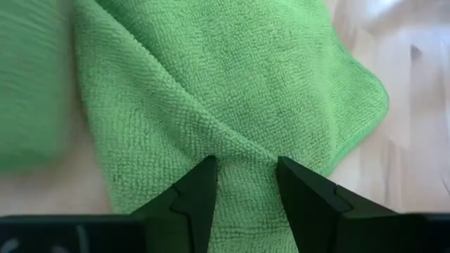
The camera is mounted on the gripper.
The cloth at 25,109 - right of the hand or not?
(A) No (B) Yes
(A) No
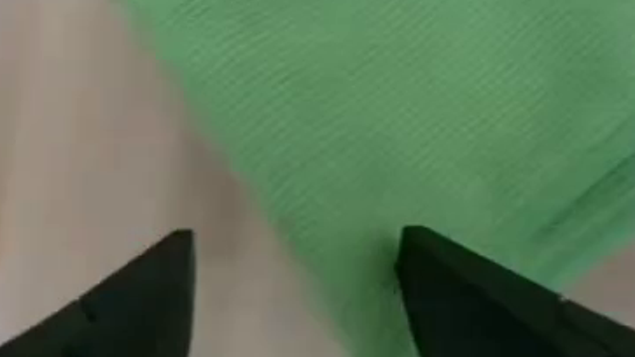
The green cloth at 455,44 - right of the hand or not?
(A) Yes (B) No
(A) Yes
